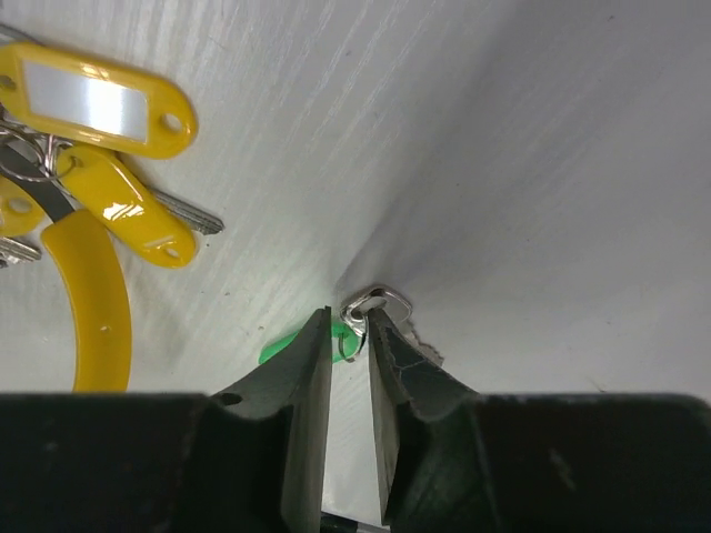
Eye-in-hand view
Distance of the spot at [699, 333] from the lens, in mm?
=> Somewhere near 158 mm.
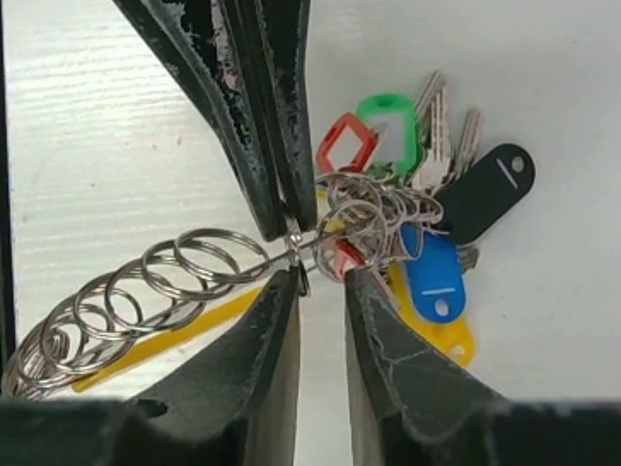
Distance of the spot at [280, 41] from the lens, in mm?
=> Somewhere near 121 mm.
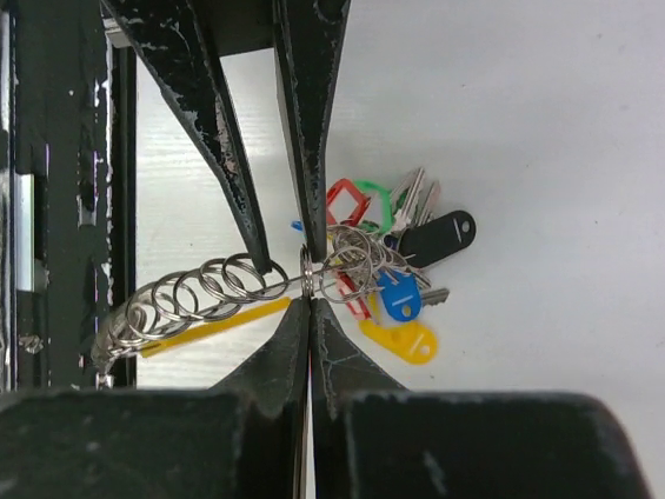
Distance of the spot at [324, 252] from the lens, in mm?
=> Somewhere near 146 mm.
